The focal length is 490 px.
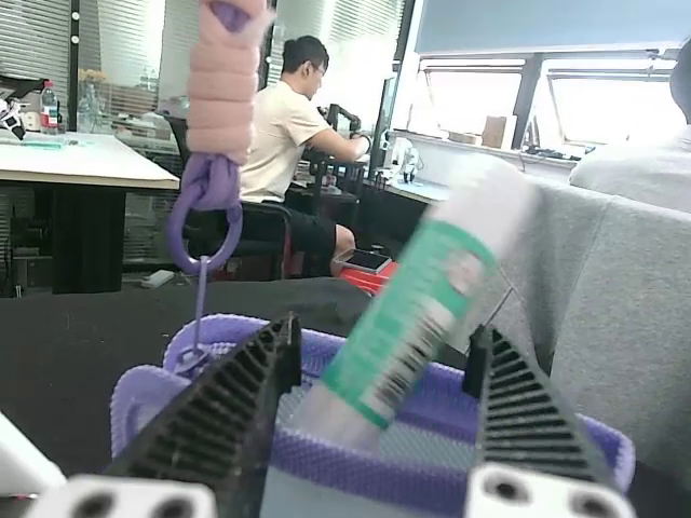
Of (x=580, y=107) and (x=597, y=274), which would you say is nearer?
(x=597, y=274)

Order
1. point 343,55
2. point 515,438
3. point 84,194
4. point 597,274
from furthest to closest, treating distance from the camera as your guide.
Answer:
1. point 343,55
2. point 84,194
3. point 597,274
4. point 515,438

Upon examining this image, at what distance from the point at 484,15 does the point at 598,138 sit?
1075mm

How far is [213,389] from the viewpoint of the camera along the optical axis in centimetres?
10.3

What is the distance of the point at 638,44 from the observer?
2.274 m

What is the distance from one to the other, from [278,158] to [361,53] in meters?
1.576

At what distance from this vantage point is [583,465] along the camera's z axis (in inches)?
3.18

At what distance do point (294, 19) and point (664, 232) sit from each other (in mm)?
2967

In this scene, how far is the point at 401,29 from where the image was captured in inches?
132.33

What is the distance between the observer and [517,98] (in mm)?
2788

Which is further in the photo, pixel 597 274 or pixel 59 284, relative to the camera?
pixel 59 284

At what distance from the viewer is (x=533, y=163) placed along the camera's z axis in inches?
103.50

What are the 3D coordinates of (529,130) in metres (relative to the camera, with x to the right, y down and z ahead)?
(1.075, -0.695, 2.745)

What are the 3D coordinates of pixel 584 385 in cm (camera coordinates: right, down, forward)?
(29.0, 15.5, 57.6)

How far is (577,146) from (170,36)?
228.3 centimetres

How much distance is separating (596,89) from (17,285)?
2.800 meters

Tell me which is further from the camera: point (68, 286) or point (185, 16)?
point (185, 16)

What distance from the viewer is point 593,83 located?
2.476 m

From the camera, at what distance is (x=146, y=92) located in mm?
2767

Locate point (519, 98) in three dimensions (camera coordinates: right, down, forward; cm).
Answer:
(103.2, -88.1, 277.9)

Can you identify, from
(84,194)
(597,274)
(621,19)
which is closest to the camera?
(597,274)

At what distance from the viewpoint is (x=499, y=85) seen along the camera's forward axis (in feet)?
9.457

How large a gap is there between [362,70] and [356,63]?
0.061 meters
